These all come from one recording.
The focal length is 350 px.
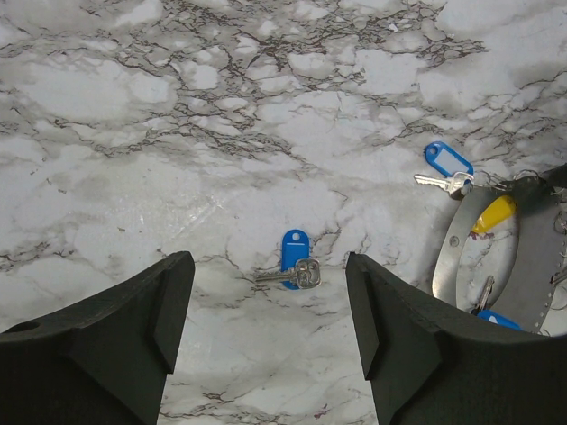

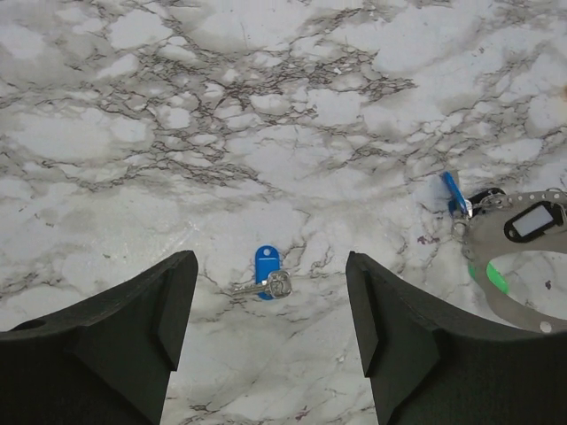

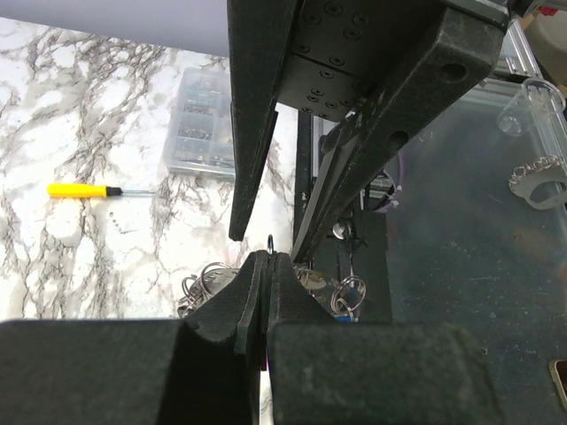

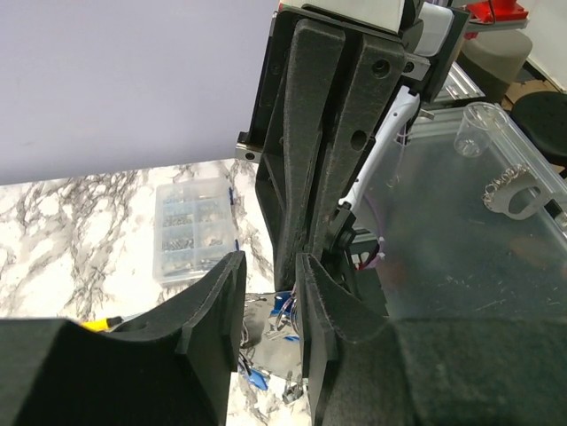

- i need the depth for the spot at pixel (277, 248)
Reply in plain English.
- Its depth is about 183 millimeters.
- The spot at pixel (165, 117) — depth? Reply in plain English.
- Estimated at 686 millimeters.
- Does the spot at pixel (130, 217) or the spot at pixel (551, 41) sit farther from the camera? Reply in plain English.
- The spot at pixel (551, 41) lies farther out.
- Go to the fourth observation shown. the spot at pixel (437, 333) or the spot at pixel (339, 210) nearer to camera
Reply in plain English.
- The spot at pixel (437, 333) is the nearer one.
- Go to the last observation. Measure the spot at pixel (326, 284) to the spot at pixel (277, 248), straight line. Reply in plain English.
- It's about 81 millimeters.
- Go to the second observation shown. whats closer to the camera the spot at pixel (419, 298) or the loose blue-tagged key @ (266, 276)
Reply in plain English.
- The spot at pixel (419, 298) is nearer.
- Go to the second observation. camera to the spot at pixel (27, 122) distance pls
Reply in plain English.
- Its depth is about 302 millimeters.
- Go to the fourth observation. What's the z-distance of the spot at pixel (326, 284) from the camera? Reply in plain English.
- That's 104 millimeters.
